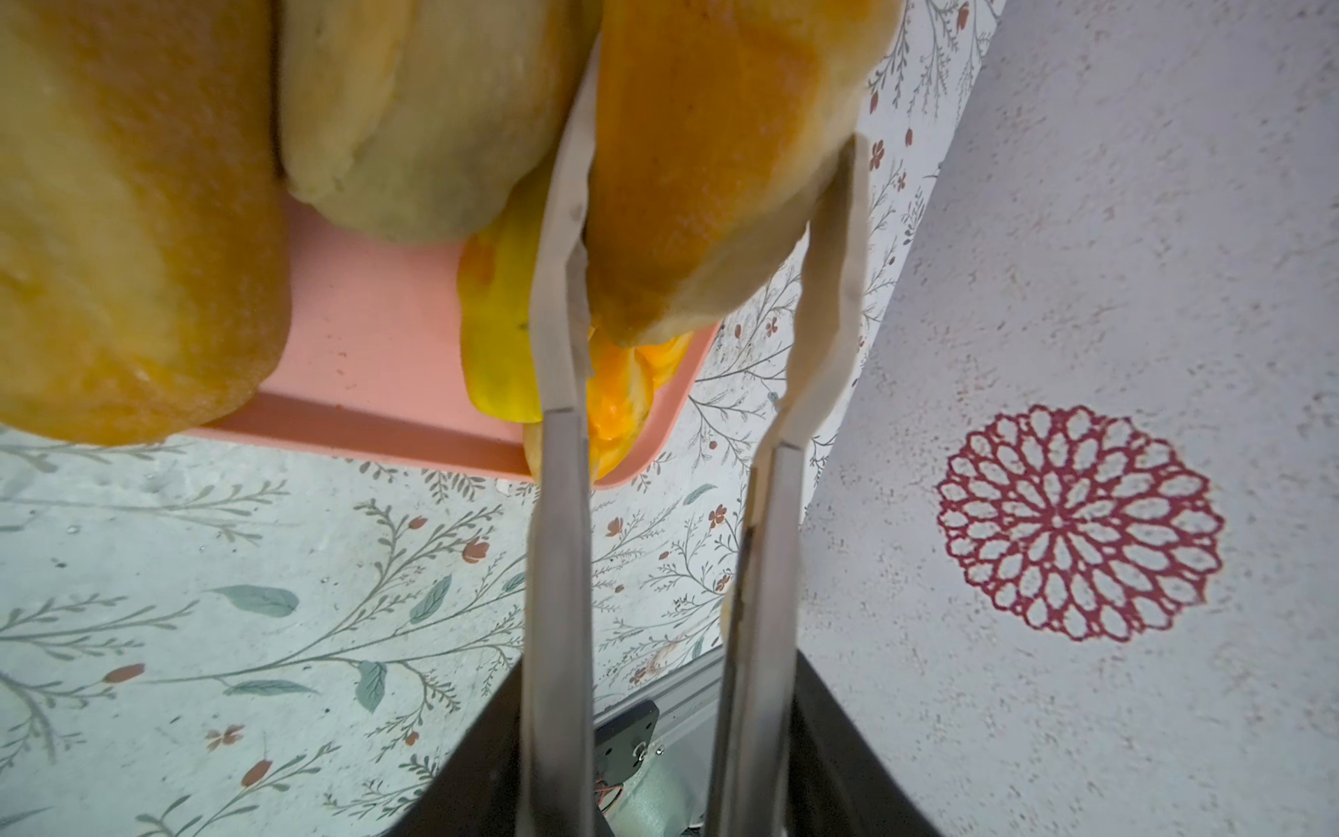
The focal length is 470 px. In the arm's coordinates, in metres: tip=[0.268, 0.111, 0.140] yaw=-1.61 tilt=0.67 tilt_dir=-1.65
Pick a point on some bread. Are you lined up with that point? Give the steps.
Bread: pixel (141, 210)
Where the gripper would land if lowered straight down: (456, 420)
Gap right in the image ~ -0.051 m
Gap up in the image ~ 0.079 m
Image right, in the arm's axes = (cos(yaw), sin(yaw)) = (cos(-1.61), sin(-1.61)) = (-0.039, -0.999)
Image up, in the arm's axes = (-sin(yaw), cos(yaw)) = (0.999, -0.039)
Move = gap right * image right + gap up * image up = -0.051 * (-0.039, -0.999) + 0.079 * (0.999, -0.039) = (0.081, 0.048) m
Target = tip + move = (0.268, 0.111) + (0.081, 0.048) = (0.349, 0.159) m
Length of the move = sqrt(0.081**2 + 0.048**2) = 0.094 m
Lined up (within 0.02 m)? 0.094 >= 0.02, so no
